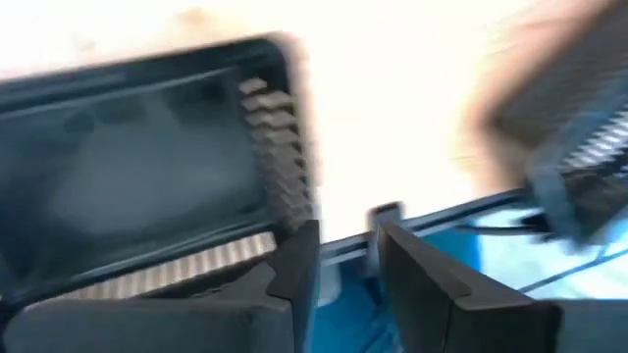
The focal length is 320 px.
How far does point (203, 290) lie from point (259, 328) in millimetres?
159

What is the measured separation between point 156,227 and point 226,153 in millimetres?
55

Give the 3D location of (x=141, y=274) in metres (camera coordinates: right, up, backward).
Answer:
(-0.095, -0.051, -0.171)

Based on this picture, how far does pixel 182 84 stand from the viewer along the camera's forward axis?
0.443ft

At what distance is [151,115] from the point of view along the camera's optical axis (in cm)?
13.7

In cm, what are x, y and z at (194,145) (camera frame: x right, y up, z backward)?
(-5.7, 1.6, -14.9)

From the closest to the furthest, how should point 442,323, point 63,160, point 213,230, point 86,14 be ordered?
point 442,323 → point 86,14 → point 63,160 → point 213,230

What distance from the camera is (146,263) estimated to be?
0.17m

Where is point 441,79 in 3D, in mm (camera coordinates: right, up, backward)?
(68, 55, -174)

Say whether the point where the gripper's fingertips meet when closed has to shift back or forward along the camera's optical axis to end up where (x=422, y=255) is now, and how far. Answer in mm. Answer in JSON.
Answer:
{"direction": "back", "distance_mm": 34}

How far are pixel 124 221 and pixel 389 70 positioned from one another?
0.503 feet

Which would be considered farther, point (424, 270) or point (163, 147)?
point (163, 147)

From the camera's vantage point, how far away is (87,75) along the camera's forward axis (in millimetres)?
123

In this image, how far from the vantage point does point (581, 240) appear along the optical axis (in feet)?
0.70

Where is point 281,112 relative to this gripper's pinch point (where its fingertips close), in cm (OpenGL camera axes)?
(-2.7, 5.2, -4.5)

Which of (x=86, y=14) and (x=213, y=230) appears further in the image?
(x=213, y=230)

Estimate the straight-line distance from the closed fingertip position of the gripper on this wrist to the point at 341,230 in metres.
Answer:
0.10

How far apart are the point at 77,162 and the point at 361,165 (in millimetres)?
140

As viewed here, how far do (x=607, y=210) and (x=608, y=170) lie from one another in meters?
0.03

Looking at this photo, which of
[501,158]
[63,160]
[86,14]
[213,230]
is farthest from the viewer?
[501,158]

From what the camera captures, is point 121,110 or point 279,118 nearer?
point 121,110

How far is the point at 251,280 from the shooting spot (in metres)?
0.07

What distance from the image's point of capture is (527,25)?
173 mm

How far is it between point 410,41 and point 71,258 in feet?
0.66

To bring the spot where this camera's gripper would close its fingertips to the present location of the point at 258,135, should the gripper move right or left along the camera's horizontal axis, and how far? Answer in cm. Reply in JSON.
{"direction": "left", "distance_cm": 3.9}

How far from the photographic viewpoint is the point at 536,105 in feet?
0.62

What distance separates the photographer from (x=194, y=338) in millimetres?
36
